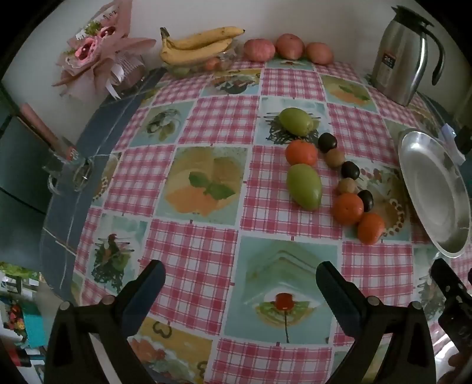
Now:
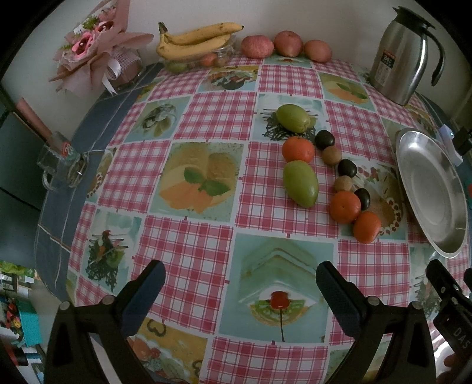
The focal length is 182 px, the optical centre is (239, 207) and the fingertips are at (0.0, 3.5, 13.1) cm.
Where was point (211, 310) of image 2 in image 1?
[217, 312]
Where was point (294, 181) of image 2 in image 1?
[298, 184]
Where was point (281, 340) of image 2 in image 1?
[286, 341]
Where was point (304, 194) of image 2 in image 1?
[308, 197]
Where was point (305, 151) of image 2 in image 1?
[309, 154]
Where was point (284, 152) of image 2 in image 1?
[287, 155]
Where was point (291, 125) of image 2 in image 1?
[294, 128]
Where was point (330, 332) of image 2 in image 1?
[334, 333]
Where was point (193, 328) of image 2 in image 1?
[198, 330]
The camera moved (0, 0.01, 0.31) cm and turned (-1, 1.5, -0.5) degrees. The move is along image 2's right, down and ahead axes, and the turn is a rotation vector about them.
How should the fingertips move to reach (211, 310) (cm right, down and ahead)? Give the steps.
Match in image 1: (217, 312)
Lens distortion: too large to triangulate
Depth: about 16.8 cm
Right of the camera: about -2.9 cm
Down from the camera: about 10.9 cm
Offset = (right, down, depth) - fingertips = (-2.9, 10.9, 16.8) - (0.0, 3.5, 13.1) = (-2.9, 7.4, 3.7) cm
Is that point where the fingertips would close? no
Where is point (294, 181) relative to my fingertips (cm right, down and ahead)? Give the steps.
Match in image 1: (298, 184)
Lens distortion: small
With the camera's turn undone = (298, 184) rotated by (1, -1.5, 0.5) degrees = (293, 181)
Parallax in x = 293 - 294 = -1 px, too small to triangulate
Depth: about 18.2 cm
Right of the camera: about 5.8 cm
Down from the camera: about -2.7 cm
Offset = (right, down, depth) - fingertips = (5.8, -2.7, 18.2) - (0.0, 3.5, 13.1) = (5.8, -6.2, 5.1) cm
Is that point where the fingertips would close? no
